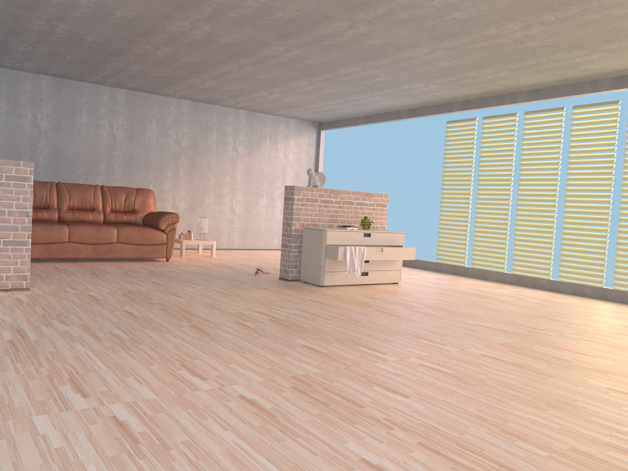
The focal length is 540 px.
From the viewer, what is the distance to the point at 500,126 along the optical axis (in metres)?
7.23

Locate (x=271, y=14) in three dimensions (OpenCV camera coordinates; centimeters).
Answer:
(-36, -191, 470)

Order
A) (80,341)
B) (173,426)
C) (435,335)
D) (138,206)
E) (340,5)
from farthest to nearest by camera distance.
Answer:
(138,206) → (340,5) → (435,335) → (80,341) → (173,426)

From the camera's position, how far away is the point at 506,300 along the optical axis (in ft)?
18.3

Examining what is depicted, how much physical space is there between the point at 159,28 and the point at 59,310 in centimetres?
293

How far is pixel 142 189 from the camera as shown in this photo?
25.4ft

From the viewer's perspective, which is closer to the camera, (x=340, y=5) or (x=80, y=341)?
(x=80, y=341)

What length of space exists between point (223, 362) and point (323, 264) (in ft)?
9.71

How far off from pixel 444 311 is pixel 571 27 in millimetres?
2621

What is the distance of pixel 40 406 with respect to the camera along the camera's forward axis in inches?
82.1

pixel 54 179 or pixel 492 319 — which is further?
pixel 54 179

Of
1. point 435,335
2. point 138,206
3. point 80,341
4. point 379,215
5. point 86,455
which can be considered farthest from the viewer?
point 138,206

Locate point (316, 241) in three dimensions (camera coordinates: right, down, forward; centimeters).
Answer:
(3, 7, 577)

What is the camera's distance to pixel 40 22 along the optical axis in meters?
5.31

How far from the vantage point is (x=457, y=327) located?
4052 millimetres

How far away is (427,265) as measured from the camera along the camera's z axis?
26.9ft

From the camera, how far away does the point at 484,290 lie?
6268 millimetres

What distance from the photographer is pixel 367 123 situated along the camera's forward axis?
369 inches

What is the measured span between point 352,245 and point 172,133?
428 centimetres

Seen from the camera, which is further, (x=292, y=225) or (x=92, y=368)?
(x=292, y=225)

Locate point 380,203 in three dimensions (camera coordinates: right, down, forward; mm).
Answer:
(820, -389, 6705)

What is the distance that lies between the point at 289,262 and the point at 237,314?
1988 mm

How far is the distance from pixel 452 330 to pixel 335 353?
3.92 feet
